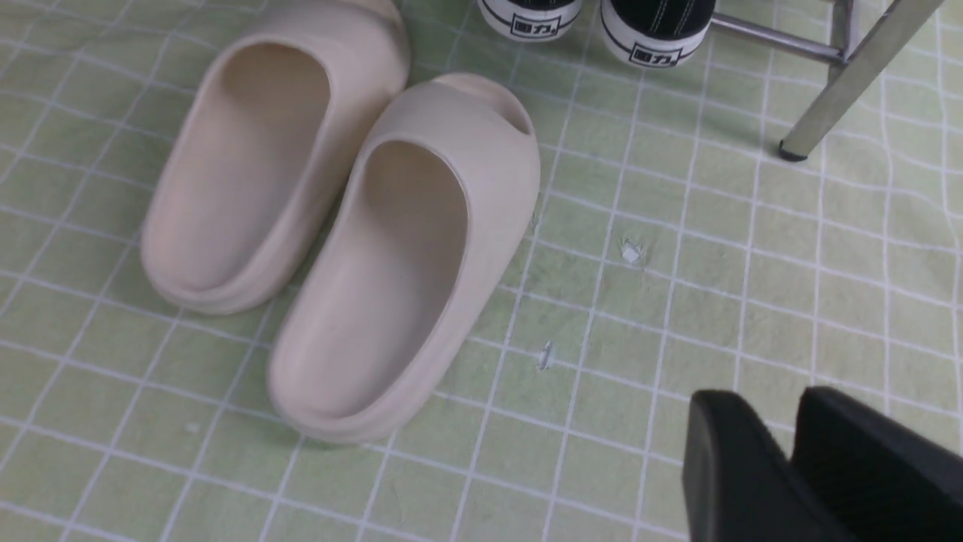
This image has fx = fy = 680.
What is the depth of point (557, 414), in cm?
41.2
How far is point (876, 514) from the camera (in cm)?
9.2
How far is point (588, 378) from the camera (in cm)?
42.4
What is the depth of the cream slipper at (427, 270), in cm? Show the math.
Actual size: about 10.2 cm
Edge pixels: (332, 228), (487, 297)
Size in pixels = sqrt((487 - 332)^2 + (297 - 228)^2) = 170 px
Depth = focal length * actual size / size in pixels = 680 * 10.2 / 170 = 40.8 cm
